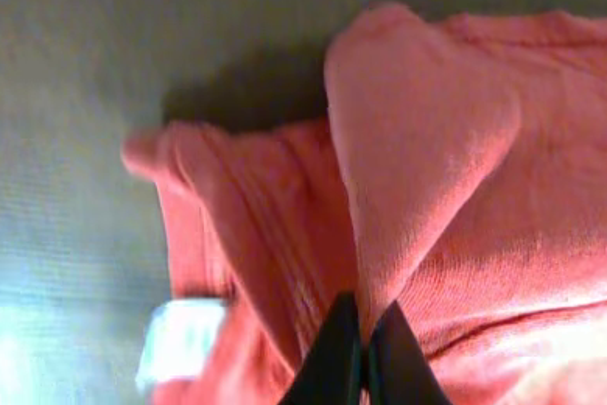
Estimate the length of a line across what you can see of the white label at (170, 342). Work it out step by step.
Real size ≈ 2.8 cm
Endpoints: (145, 332), (208, 357)
Size in pixels = sqrt((208 - 145)^2 + (357 - 332)^2) = 68 px
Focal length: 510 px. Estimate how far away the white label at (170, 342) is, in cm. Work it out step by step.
Depth = focal length * real size / size in pixels = 510 * 2.8 / 68 = 21.0 cm
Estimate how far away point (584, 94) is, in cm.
21.0
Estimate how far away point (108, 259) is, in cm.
20.1
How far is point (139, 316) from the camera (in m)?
0.21
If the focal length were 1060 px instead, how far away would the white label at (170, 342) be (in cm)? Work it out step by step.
Depth = focal length * real size / size in pixels = 1060 * 2.8 / 68 = 43.6 cm
